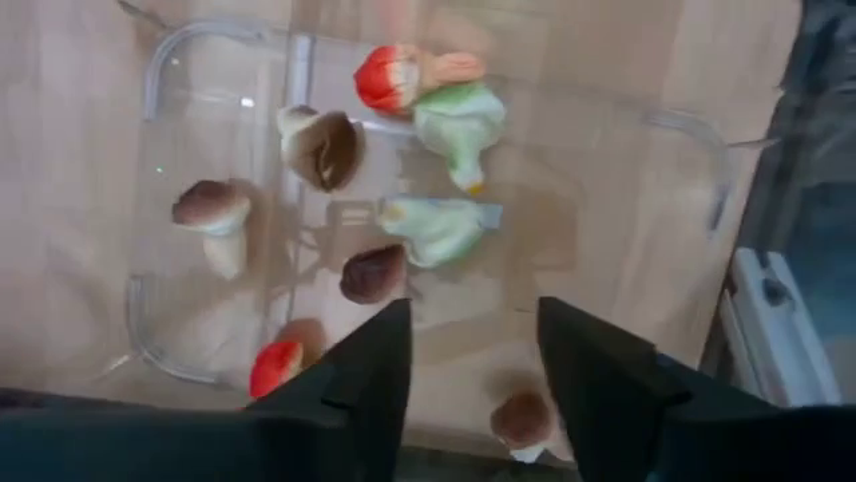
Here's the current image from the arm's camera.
Q1. Compared with the jaws, is the small toy mushroom located at (211, 206) on the left or the right?
A1. Left!

Q2. Along the line the hand is pointing, how far ahead of the fingertips does the small toy mushroom located at (211, 206) lie in centimeters?
A2. That'd be 5.2 cm.

Q3. wrist camera vertical offset from the tool axis to the small toy mushroom located at (211, 206)
[centimeters]
A3. Should be 1.6 cm up.

